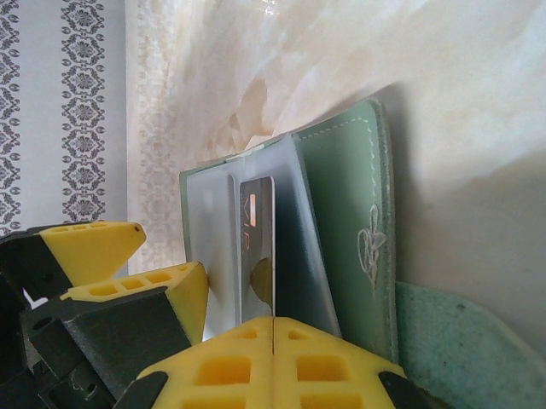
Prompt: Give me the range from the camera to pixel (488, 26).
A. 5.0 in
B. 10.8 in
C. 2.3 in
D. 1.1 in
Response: C

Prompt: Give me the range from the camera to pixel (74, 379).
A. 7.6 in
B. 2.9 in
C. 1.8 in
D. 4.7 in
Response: D

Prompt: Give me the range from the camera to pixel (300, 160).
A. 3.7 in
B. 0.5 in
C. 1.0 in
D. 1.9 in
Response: A

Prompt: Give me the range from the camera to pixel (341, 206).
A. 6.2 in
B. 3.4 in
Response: B

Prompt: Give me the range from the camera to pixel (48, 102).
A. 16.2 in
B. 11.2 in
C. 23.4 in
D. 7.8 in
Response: C

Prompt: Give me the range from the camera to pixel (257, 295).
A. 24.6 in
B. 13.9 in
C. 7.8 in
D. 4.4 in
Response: D

